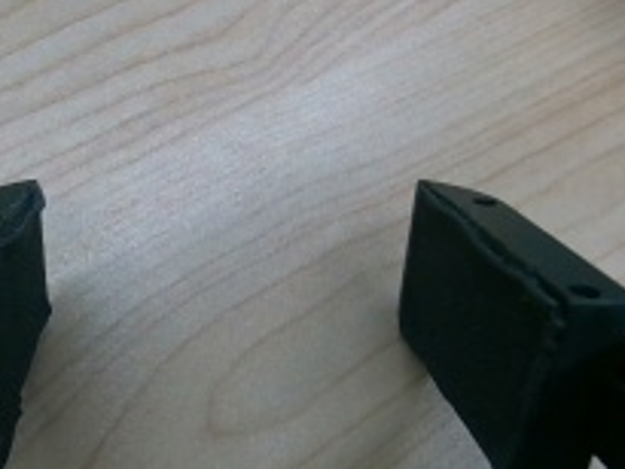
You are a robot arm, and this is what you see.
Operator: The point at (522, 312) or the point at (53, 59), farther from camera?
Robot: the point at (53, 59)
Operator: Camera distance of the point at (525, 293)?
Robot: approx. 75 mm
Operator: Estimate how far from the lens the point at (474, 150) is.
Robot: approx. 131 mm
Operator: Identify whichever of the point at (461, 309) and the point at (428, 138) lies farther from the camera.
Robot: the point at (428, 138)
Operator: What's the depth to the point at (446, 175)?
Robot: approx. 128 mm
